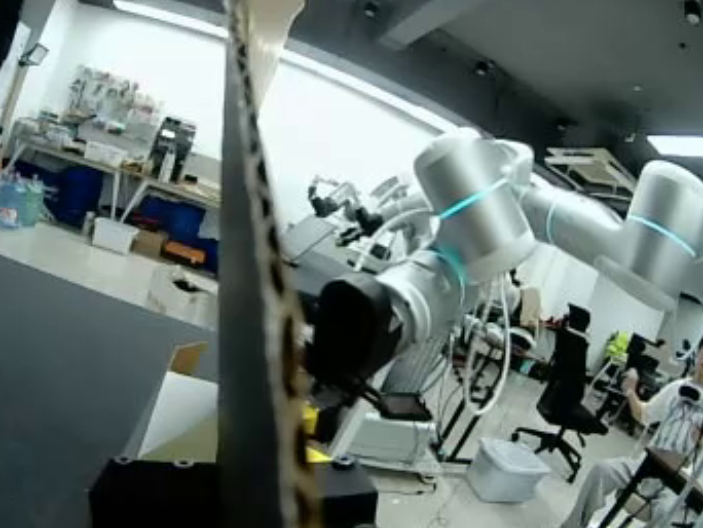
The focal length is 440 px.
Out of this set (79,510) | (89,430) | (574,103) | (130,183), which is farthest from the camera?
(574,103)

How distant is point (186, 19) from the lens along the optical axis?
13.390ft

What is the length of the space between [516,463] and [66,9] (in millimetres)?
5892

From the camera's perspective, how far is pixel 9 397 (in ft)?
0.94

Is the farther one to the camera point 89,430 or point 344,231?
point 344,231

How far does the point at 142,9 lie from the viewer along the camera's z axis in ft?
12.95

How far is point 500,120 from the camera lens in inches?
196.92

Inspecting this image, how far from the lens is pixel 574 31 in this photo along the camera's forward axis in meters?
3.13

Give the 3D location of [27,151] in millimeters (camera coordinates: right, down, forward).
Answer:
(-3335, -1243, 3533)

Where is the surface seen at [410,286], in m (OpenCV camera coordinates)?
(0.066, 0.025, 0.482)

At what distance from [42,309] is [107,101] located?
467.6cm

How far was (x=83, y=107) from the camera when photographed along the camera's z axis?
13.146 feet

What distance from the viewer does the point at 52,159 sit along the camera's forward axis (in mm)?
3646

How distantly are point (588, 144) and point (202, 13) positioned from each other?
15.638ft

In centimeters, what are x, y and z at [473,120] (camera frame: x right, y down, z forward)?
(153.8, -167.6, 489.3)

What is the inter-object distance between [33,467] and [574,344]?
3.10 metres

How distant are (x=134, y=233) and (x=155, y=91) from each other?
1796 mm

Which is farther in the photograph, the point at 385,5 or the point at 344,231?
the point at 385,5

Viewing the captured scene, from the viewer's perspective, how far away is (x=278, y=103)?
181.29 inches

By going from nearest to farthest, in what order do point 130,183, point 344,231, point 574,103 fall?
1. point 344,231
2. point 130,183
3. point 574,103

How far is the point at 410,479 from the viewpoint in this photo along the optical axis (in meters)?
1.95

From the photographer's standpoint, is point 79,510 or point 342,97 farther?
point 342,97

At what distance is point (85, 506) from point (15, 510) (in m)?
0.05
